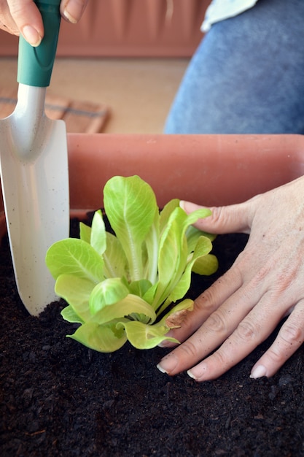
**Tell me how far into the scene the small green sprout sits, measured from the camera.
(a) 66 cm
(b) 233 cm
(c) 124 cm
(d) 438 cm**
a

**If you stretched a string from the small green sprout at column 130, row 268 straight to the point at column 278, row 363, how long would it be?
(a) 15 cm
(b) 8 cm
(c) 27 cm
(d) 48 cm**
a

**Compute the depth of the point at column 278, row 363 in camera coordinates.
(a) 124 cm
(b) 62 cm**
b

